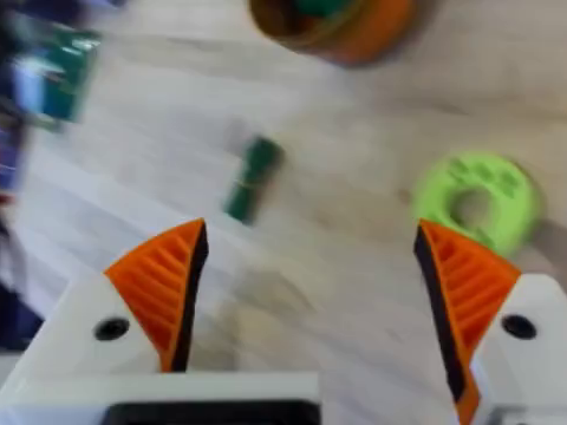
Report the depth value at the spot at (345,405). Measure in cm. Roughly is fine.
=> 42
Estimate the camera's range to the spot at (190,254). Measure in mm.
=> 164
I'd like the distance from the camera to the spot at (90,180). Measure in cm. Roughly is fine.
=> 73
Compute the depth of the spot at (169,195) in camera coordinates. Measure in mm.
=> 603
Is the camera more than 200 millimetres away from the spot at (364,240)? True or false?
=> true
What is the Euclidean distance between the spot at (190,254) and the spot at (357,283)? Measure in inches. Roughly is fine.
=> 11
